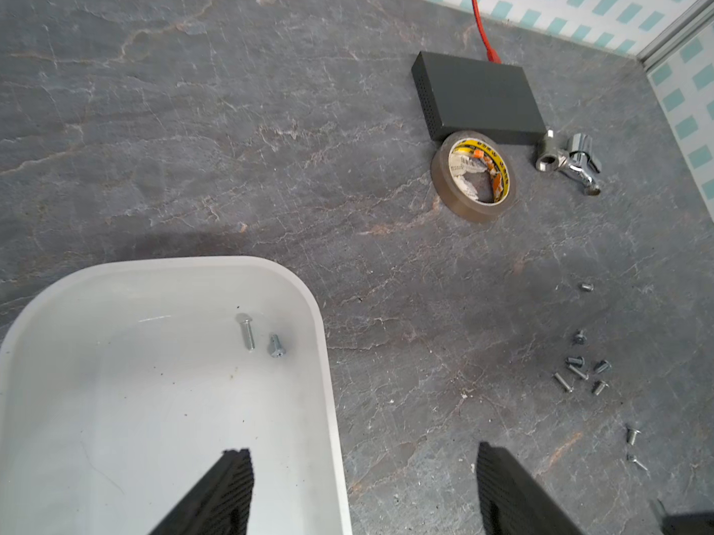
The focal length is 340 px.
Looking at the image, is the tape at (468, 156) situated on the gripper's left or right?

right

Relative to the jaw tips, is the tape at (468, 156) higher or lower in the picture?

higher

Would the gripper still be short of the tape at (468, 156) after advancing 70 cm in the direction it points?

no

